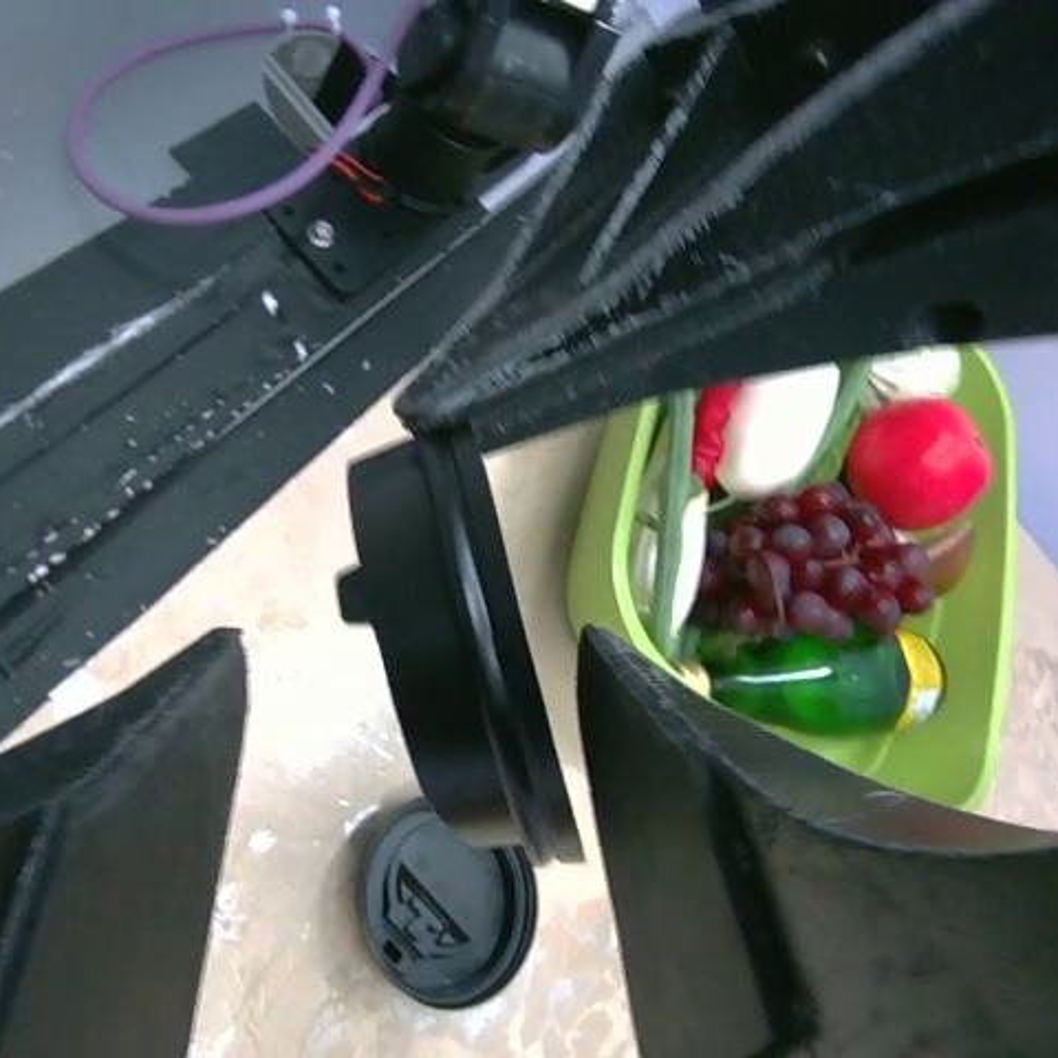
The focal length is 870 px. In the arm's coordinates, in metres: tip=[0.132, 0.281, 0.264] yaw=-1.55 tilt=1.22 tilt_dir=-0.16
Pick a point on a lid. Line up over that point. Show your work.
Lid: pixel (448, 904)
Where the gripper would land: (410, 646)
Gap right in the image ≈ 0.132 m
Gap up in the image ≈ -0.069 m
Image right, in the arm's axes = (cos(yaw), sin(yaw)) = (cos(-1.55), sin(-1.55)) = (0.021, -1.000)
Image up, in the arm's axes = (-sin(yaw), cos(yaw)) = (1.000, 0.021)
Move = gap right · image right + gap up · image up = 0.132 · (0.021, -1.000) + (-0.069) · (1.000, 0.021) = (-0.066, -0.133) m
New position = tip + move = (0.132, 0.281) + (-0.066, -0.133) = (0.066, 0.148) m
Distance to move = √((-0.066)² + (-0.133)²) = 0.148 m
Lined up already (within 0.02 m)? 0.148 ≥ 0.02, so no
